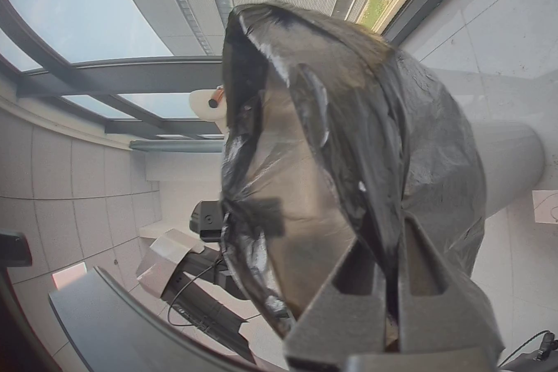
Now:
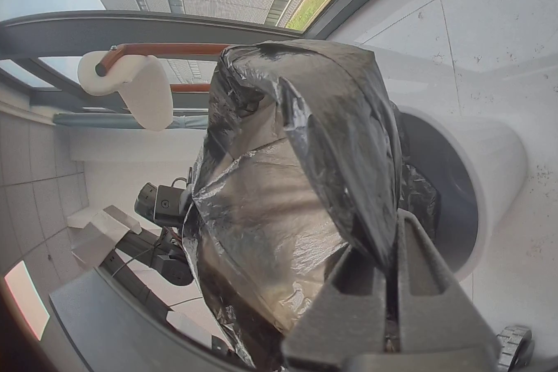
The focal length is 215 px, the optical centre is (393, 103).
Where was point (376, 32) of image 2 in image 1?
[421, 58]
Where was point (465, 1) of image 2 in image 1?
[484, 27]
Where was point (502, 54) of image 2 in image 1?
[517, 67]
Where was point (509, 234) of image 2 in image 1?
[537, 217]
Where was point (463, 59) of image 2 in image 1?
[489, 74]
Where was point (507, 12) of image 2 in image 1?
[517, 32]
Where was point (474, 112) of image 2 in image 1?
[501, 116]
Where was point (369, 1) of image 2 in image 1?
[412, 32]
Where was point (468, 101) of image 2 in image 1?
[496, 108]
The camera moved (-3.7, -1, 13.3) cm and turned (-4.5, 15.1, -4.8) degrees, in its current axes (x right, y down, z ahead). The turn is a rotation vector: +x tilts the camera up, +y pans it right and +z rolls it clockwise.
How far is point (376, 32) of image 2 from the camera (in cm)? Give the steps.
Same point in image 1: (421, 58)
Lens distortion: small
Without the rotation = (421, 58) rotated by (4.5, -15.1, 4.8) degrees = (369, 40)
Parallax in y = 40 - 32 = 8 px, too small to triangulate
Depth ≈ 64.3 cm
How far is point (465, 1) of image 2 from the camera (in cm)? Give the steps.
Same point in image 1: (484, 27)
Lens distortion: too large to triangulate
Depth ≈ 42.2 cm
